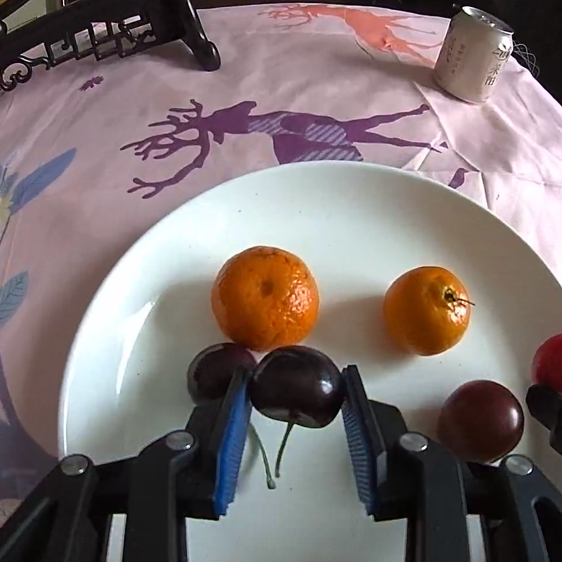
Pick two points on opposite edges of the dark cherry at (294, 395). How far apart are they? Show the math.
Actual size ≈ 2.5 cm
Opposite edges: (285, 422), (312, 348)
Apparent size = √((312 − 285)² + (422 − 348)²) = 79 px
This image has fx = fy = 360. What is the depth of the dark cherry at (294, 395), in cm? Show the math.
Distance from the camera = focal length × actual size ÷ apparent size = 360 × 2.5 ÷ 79 = 11.4 cm
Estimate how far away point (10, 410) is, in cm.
13.9
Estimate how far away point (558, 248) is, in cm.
20.8
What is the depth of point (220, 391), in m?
0.13
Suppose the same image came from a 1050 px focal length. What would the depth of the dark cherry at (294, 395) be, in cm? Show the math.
Distance from the camera = focal length × actual size ÷ apparent size = 1050 × 2.5 ÷ 79 = 33.2 cm
